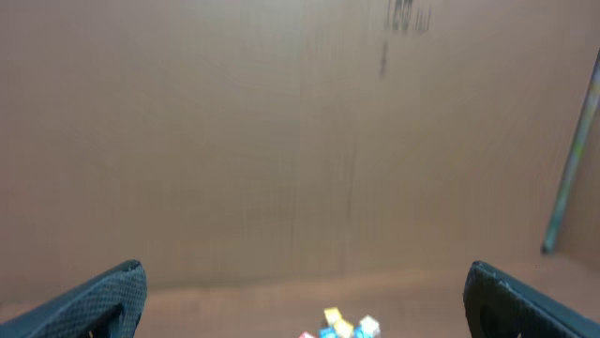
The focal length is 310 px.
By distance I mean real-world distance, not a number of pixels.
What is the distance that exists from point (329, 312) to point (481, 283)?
24.06 inches

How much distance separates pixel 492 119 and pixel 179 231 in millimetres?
847

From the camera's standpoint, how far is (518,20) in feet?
2.46

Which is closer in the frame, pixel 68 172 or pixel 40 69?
pixel 40 69

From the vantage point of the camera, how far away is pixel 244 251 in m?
0.75

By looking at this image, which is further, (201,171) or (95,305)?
(201,171)

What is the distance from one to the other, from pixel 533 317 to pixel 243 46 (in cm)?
66.5

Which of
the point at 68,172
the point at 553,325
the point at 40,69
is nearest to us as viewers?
the point at 553,325

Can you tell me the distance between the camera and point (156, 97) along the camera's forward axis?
63.0 centimetres

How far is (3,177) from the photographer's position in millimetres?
621

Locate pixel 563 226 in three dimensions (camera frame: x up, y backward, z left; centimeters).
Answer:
(-18.1, -95.8, -83.5)

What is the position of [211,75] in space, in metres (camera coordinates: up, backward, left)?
(0.198, -0.640, 0.190)

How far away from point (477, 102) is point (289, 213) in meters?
0.56

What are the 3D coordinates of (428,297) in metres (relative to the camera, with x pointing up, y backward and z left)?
(-0.312, -0.741, -0.311)

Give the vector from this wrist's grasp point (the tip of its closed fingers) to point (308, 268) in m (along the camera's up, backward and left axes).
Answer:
(-0.223, -0.700, -0.020)

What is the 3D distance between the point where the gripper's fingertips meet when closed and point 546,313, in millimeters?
61

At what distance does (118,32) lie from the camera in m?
0.59

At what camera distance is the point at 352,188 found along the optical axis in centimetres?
76.9

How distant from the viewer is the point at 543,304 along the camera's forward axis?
0.07 meters

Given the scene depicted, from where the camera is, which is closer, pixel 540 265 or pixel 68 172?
pixel 68 172

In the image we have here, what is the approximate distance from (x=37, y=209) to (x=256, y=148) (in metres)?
0.49

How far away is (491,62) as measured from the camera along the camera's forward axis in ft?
2.51

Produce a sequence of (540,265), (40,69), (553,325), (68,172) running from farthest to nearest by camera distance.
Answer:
(540,265) → (68,172) → (40,69) → (553,325)

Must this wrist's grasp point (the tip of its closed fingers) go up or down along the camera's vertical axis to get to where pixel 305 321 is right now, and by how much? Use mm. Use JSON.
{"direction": "down", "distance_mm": 288}

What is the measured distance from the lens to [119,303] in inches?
2.97

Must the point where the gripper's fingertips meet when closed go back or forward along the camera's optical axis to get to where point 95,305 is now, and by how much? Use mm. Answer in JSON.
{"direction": "back", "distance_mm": 28}

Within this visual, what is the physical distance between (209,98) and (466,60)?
62.4cm
